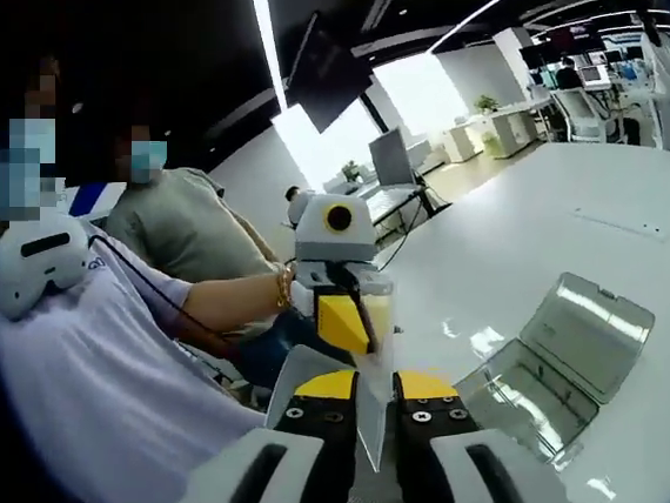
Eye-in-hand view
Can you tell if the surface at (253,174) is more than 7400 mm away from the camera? no
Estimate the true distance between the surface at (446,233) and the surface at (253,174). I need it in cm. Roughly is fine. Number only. 408
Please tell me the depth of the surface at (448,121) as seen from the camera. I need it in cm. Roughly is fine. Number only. 410
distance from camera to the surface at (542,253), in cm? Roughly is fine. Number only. 37
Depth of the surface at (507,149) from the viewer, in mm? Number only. 3010
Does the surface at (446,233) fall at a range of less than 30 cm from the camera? no
